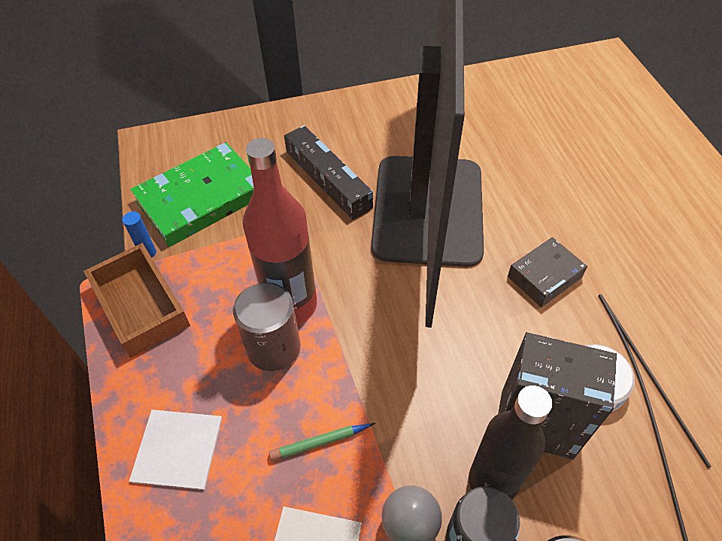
Between the cylinder at pixel (138, 231) and point (581, 267), the distance is 63.8 cm.
Point (668, 406) and the ball at pixel (411, 515) are 37.6 cm apart.
The z-distance from the camera to the ball at pixel (411, 515) is 65.7 cm.
